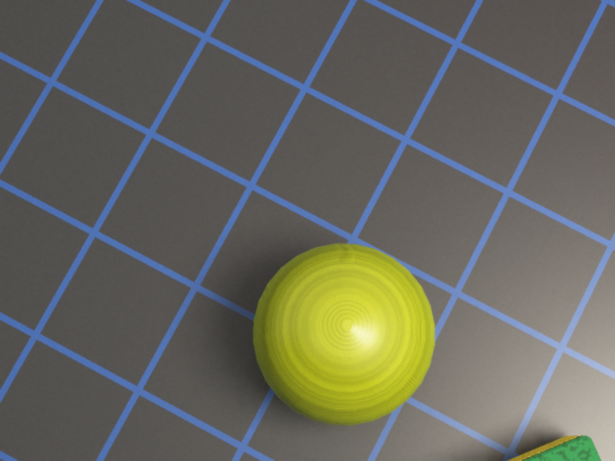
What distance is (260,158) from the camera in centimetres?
51.5

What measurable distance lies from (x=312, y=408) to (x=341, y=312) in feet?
0.134

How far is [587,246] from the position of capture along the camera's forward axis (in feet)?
1.670

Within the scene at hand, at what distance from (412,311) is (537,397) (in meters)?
0.089

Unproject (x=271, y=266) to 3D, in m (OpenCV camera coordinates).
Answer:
(-0.015, 0.015, 0.506)

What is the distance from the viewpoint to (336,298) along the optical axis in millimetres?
433

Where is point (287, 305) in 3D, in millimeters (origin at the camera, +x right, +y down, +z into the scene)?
(-7, 28, 440)

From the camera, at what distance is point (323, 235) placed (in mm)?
509

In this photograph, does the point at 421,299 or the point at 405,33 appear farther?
the point at 405,33

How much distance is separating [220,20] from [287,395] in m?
0.178

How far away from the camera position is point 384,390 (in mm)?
439

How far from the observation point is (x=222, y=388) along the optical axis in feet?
1.630

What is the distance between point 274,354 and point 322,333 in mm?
23

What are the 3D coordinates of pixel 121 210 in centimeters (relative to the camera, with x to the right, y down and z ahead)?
(-8.0, -0.9, 51.0)

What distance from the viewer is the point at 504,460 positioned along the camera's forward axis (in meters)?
0.492

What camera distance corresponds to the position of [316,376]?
0.434 metres

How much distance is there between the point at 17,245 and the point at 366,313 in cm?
16.6

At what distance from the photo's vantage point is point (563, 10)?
0.528 m

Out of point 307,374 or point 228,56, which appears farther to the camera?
point 228,56

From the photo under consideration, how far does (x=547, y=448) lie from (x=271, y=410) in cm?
11.4

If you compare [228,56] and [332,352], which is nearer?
[332,352]
